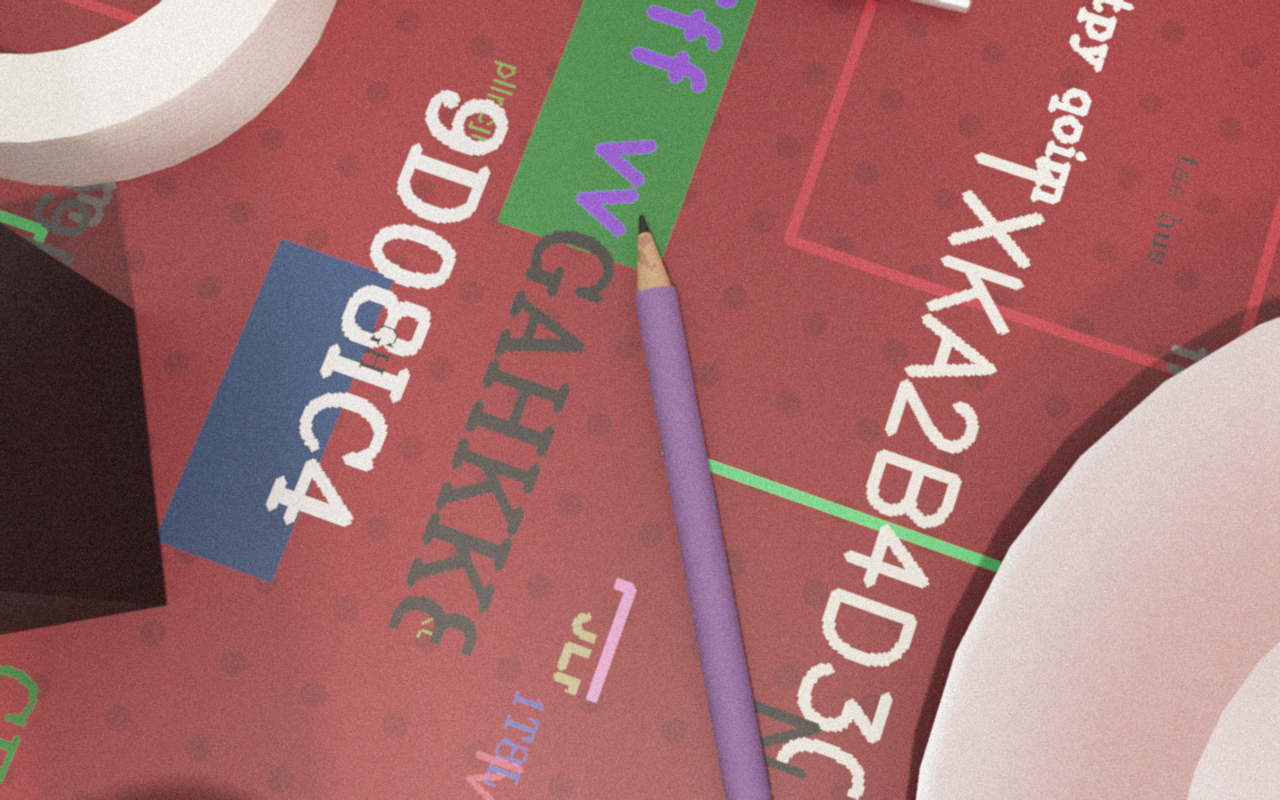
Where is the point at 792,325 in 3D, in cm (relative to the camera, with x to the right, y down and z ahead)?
(3.0, -1.5, 26.5)

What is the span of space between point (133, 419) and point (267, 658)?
0.052m

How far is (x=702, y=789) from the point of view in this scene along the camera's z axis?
0.818ft

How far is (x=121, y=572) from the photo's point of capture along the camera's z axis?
0.237 meters

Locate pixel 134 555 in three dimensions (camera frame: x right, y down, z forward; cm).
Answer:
(-9.2, 2.8, 24.5)

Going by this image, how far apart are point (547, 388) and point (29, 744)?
0.389 feet

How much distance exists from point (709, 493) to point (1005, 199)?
0.281ft

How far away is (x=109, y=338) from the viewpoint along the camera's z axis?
0.824 feet

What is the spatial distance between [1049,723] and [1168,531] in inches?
1.62

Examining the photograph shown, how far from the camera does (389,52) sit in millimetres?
277

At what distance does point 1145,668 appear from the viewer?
243mm

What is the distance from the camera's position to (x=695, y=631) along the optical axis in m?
0.250

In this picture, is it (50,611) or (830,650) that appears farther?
(830,650)

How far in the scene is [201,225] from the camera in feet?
0.889

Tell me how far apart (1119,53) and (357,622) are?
0.628 ft

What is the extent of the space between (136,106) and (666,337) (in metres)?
0.108

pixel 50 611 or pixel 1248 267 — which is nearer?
pixel 50 611

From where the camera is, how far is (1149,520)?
0.793 feet

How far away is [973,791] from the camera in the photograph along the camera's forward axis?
23.1 cm

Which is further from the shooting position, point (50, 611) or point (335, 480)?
point (335, 480)

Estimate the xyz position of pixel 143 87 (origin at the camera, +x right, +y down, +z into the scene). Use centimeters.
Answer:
(-9.3, -5.9, 25.1)
